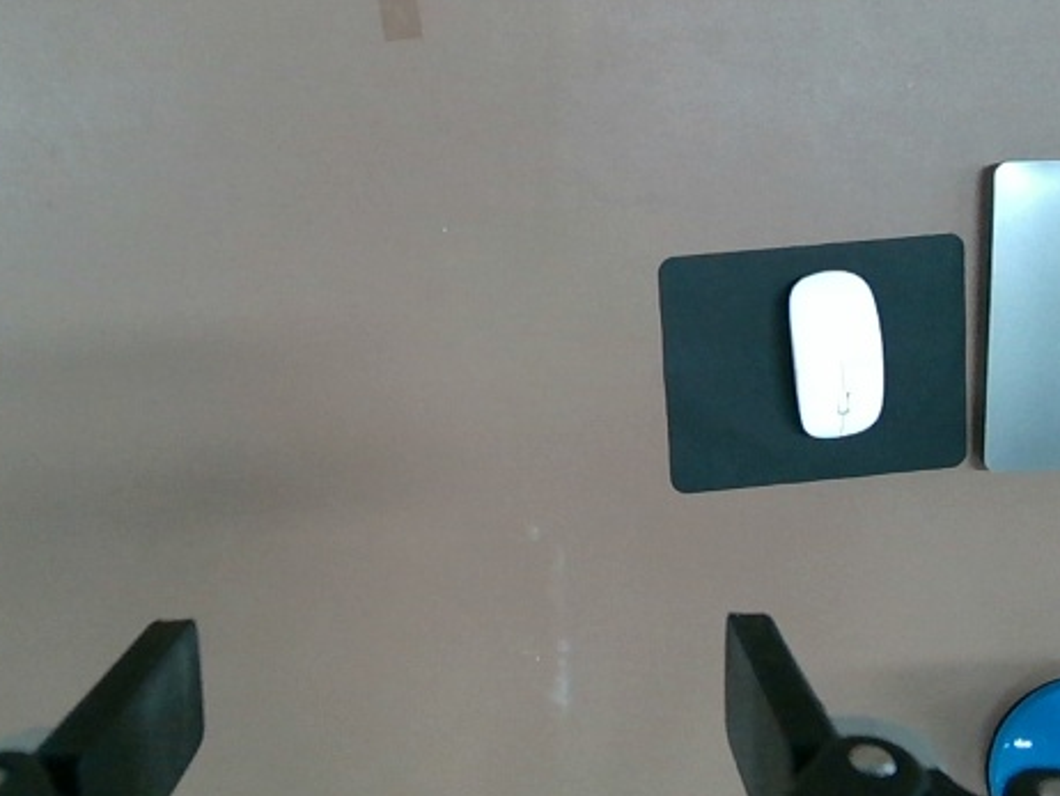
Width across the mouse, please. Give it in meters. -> 0.061
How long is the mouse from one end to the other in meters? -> 0.114
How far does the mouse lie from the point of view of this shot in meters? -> 0.585
